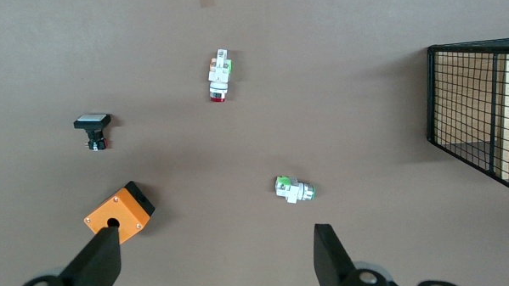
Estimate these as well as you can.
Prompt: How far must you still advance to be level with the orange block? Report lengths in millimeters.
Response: Estimated 357 millimeters.

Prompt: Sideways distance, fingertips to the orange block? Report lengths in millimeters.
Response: It comes to 173 millimeters left.

